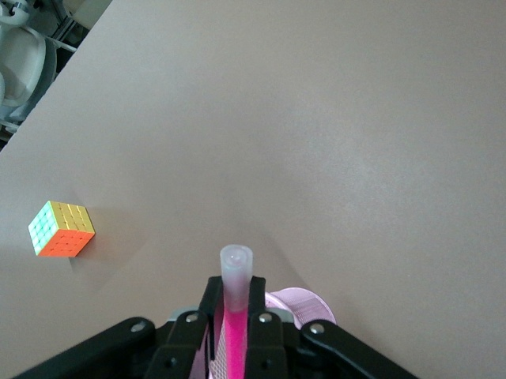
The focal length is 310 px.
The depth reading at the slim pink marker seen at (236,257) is 14 cm.
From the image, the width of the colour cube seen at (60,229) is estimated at 9 cm.
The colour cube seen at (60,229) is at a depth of 43 cm.
